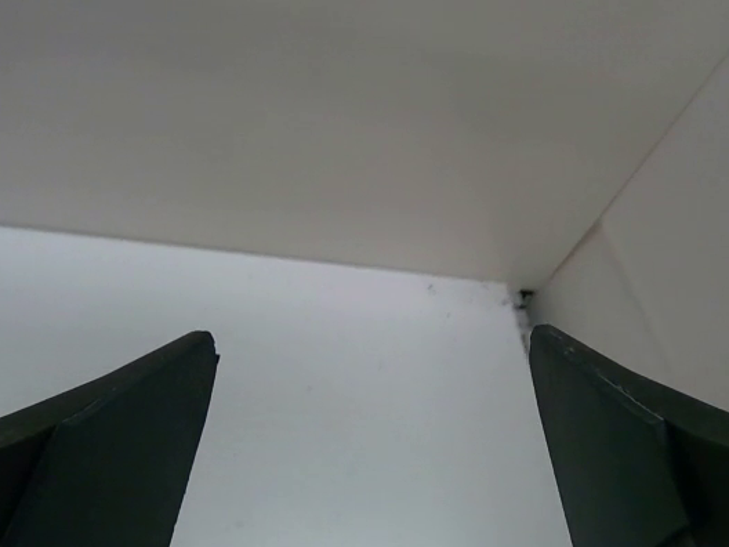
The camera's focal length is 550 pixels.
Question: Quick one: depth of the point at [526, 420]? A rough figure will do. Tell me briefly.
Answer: 23 inches or so.

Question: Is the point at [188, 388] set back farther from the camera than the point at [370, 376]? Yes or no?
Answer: No.

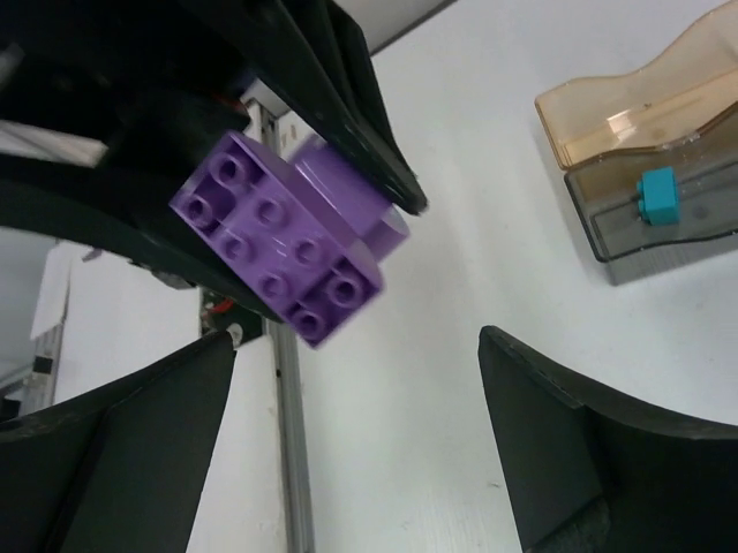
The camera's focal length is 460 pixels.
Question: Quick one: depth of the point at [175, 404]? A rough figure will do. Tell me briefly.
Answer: 4 inches or so.

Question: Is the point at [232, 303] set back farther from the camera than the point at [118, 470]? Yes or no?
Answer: Yes.

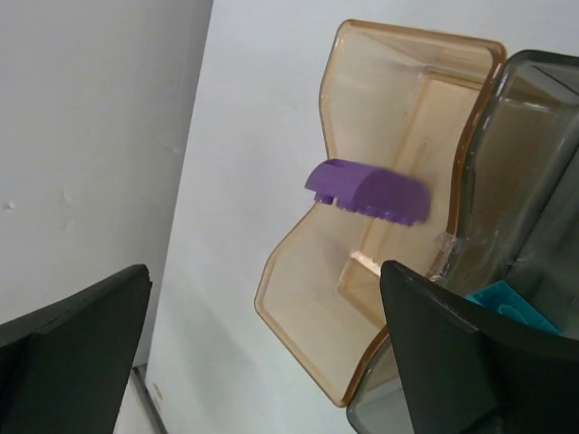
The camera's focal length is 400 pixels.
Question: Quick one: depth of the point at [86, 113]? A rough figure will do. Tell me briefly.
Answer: 18 inches or so.

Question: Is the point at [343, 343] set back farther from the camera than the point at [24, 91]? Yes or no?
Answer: No.

